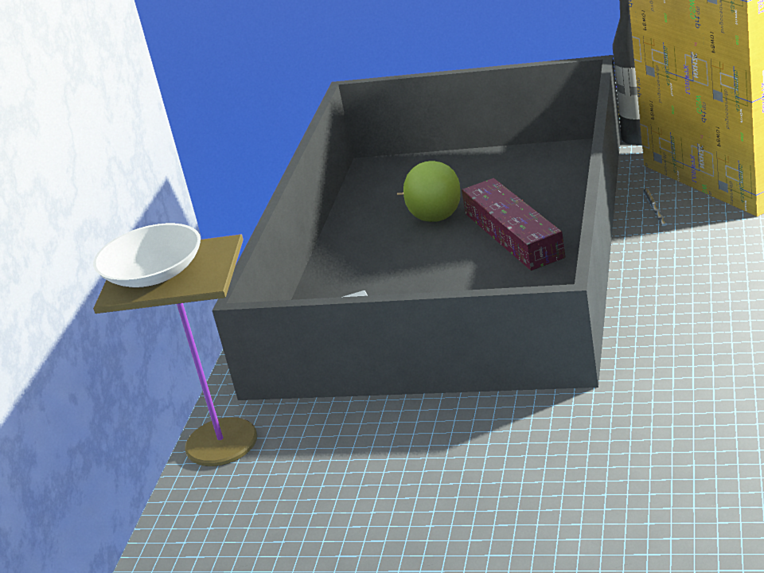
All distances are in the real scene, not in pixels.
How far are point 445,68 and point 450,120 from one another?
101.89 inches

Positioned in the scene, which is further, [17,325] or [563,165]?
[563,165]

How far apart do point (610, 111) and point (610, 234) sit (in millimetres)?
194

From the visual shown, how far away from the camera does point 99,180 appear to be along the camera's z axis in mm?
1926

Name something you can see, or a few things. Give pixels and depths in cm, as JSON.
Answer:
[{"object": "bowl", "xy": [147, 255], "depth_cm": 137.5}]

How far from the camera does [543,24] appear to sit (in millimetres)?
4663

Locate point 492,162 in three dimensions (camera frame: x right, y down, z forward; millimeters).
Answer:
(154, -173, 1912)

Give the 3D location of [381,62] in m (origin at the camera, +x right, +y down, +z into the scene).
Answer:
(-0.001, -0.758, 4.630)

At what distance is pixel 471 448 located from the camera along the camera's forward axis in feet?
4.520

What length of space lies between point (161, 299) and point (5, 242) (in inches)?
17.54

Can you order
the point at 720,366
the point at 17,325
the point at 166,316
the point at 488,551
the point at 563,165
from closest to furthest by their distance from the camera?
the point at 488,551
the point at 720,366
the point at 17,325
the point at 563,165
the point at 166,316

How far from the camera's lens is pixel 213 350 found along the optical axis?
230.8 cm

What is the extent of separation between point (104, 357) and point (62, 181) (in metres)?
0.259

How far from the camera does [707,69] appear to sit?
1632 millimetres

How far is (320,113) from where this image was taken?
1.871 metres

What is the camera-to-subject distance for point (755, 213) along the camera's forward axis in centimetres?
166.2

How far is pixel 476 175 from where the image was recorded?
188.7cm

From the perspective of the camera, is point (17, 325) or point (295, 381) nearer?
point (295, 381)
